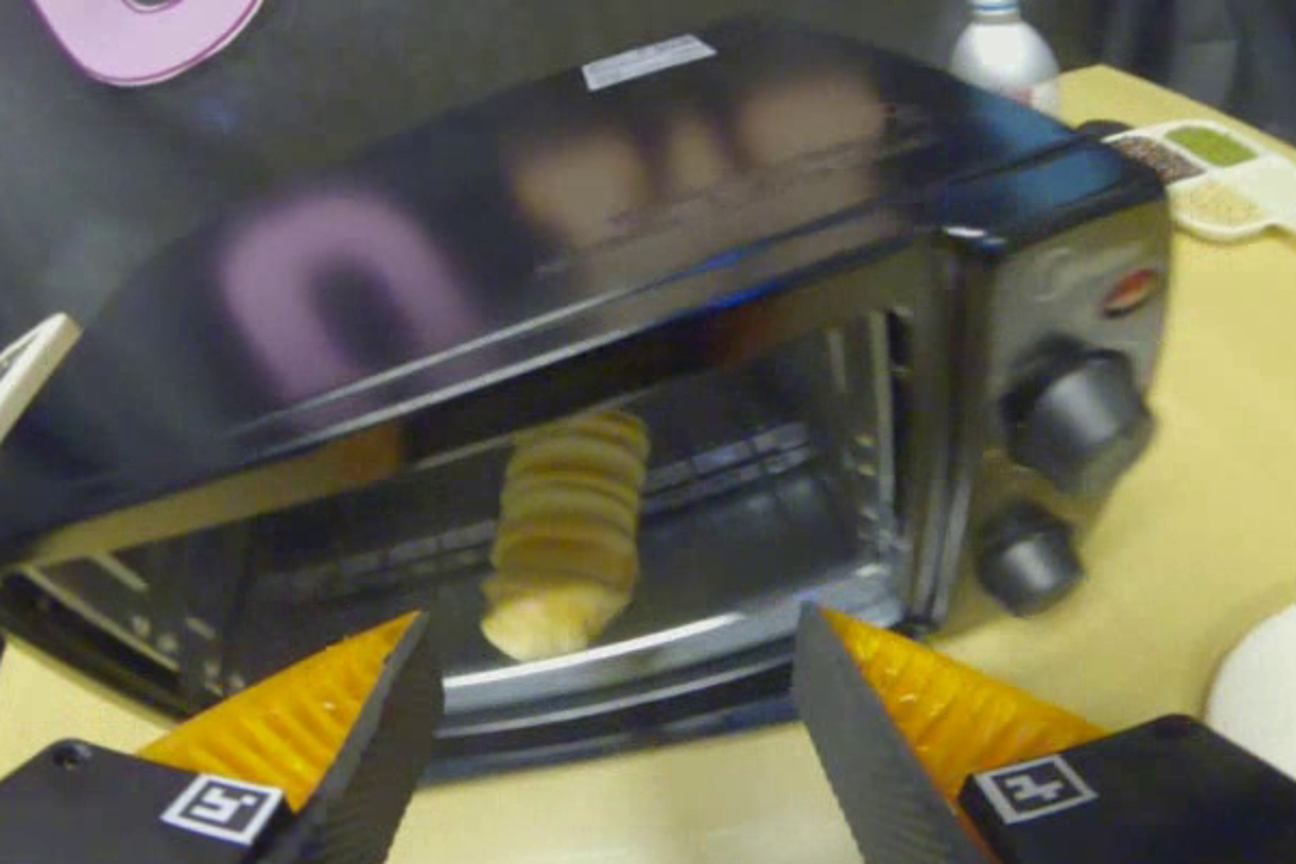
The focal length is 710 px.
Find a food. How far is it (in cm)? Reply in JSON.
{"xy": [567, 534], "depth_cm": 20.3}
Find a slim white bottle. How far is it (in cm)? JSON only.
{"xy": [1001, 48], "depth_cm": 29.9}
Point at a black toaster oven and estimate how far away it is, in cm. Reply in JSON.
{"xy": [560, 260], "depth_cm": 13.5}
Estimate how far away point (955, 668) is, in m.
0.106
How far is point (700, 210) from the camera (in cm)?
13.4
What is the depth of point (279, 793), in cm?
6.3
